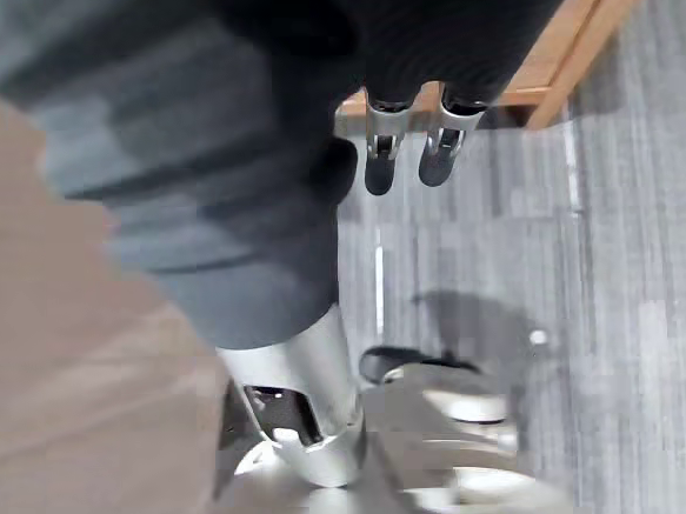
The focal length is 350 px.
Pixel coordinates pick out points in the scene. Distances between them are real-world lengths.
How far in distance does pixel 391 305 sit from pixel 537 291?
0.24 meters

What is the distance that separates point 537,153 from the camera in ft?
2.06

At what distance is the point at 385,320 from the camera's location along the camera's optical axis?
0.60m

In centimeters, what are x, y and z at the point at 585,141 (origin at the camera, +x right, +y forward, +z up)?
(41.3, 62.3, 19.6)

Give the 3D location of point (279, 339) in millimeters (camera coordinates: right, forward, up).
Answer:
(-14, 76, -18)

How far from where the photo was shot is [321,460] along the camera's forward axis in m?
0.10

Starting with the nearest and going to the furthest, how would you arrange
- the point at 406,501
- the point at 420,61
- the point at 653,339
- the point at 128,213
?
the point at 128,213, the point at 420,61, the point at 406,501, the point at 653,339

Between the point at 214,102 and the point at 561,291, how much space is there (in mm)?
654

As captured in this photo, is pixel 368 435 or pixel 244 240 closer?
pixel 244 240

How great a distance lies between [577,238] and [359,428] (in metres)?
0.62

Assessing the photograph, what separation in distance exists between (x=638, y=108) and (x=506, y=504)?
0.73 m

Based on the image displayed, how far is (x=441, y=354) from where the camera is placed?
0.58 metres

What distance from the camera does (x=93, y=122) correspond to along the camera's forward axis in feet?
0.16

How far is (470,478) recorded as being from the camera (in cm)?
15.7

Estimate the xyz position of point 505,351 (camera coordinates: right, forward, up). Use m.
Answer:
(0.262, 0.571, -0.153)

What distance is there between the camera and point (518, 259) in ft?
1.96

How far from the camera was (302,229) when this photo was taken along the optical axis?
0.07m

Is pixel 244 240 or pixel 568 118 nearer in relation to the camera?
pixel 244 240

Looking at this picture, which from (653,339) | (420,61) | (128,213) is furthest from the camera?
(653,339)

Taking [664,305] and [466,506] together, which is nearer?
[466,506]

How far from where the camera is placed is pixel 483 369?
569 mm

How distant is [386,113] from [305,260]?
0.09 meters

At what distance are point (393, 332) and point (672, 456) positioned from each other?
0.45m
